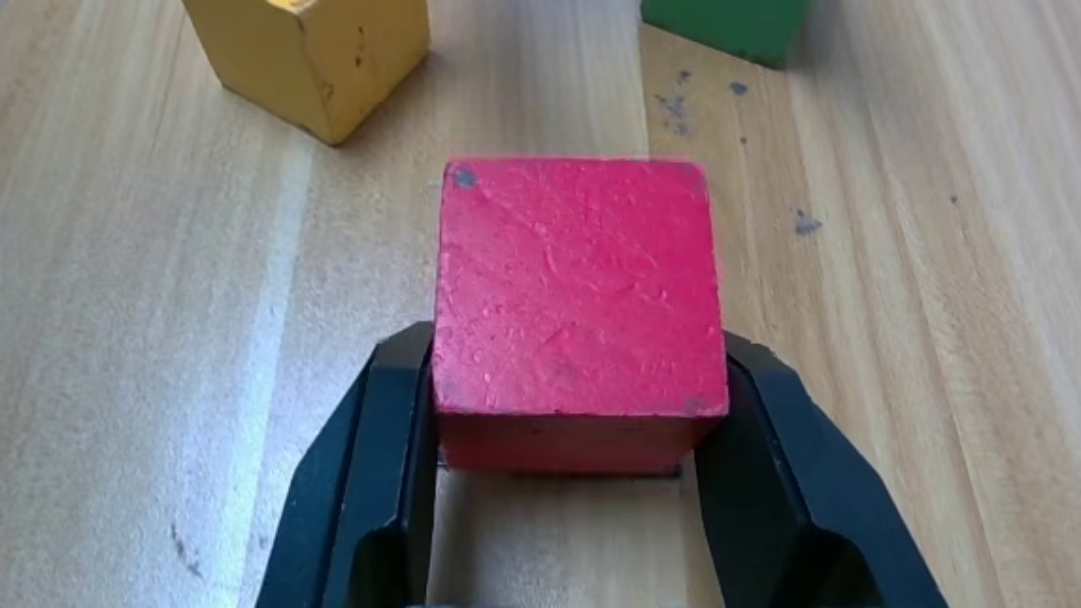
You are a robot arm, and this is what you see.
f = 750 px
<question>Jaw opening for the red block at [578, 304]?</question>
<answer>0.038 m</answer>
